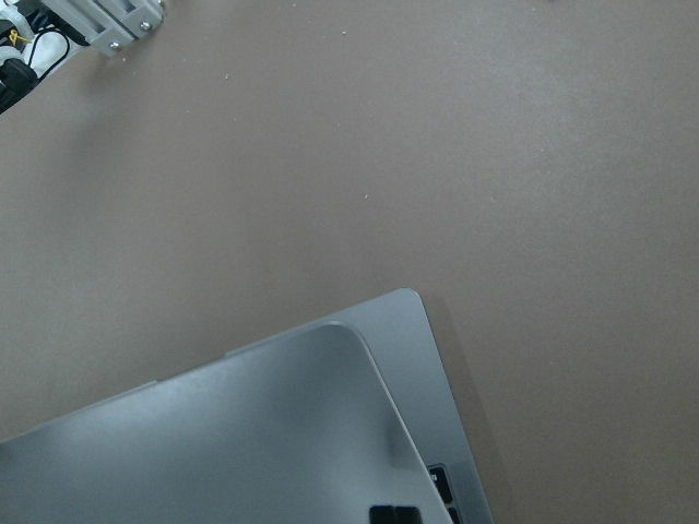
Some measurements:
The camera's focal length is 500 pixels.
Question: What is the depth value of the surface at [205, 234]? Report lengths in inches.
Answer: 14.1 in

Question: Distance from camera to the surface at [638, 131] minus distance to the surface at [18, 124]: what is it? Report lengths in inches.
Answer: -8.5 in

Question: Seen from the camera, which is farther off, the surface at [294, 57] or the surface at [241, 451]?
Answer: the surface at [294, 57]

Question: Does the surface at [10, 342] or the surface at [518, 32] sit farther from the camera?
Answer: the surface at [10, 342]

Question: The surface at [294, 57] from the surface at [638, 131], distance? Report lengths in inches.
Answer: 9.3 in

